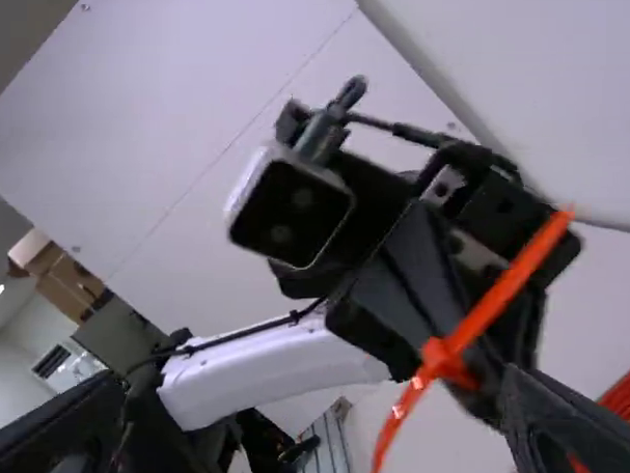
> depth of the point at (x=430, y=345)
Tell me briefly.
Estimated at 11.7 centimetres.
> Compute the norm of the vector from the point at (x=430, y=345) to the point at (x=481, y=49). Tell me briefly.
I get 69.2 centimetres.
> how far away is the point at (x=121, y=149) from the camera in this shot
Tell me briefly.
Roughly 81.0 centimetres.
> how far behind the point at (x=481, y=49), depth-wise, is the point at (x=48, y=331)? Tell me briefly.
419.0 centimetres behind.
